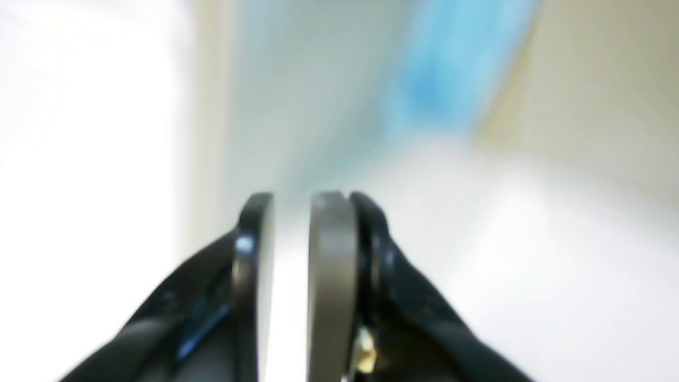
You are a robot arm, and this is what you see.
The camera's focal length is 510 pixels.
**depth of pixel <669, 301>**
38 centimeters.

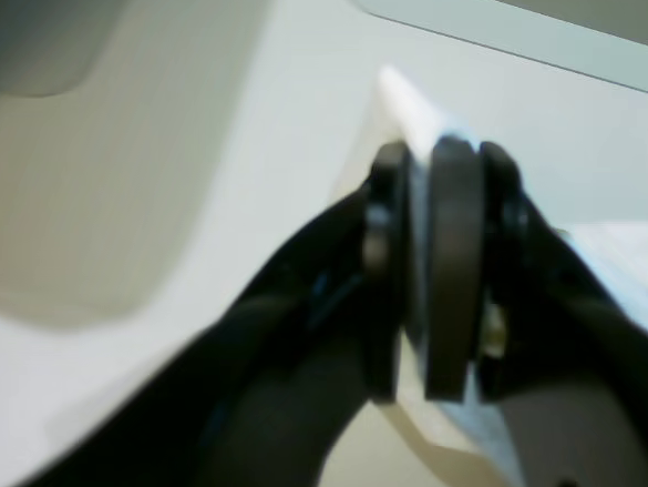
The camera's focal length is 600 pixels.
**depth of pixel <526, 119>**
44 centimeters.

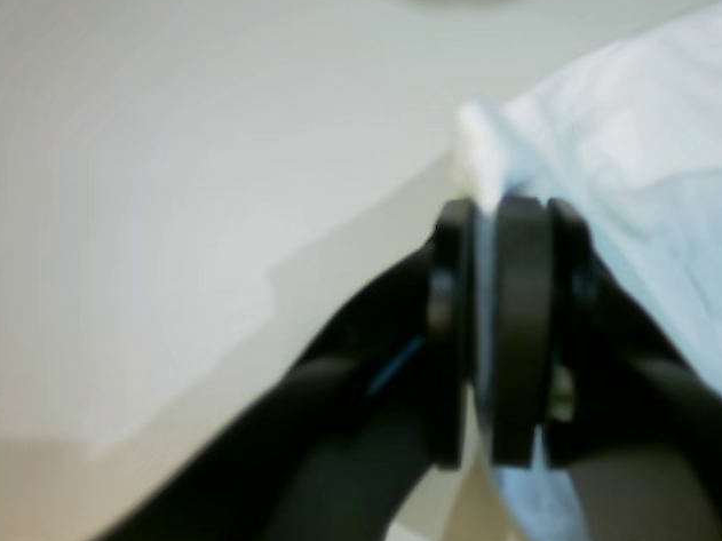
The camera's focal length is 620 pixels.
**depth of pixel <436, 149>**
22 centimeters.

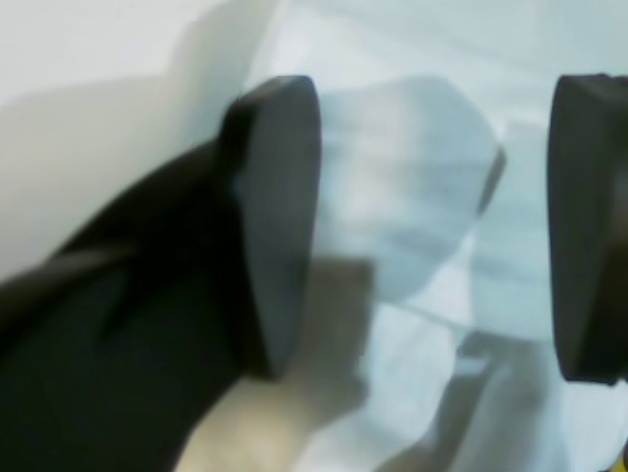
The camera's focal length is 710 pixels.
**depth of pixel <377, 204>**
16 centimeters.

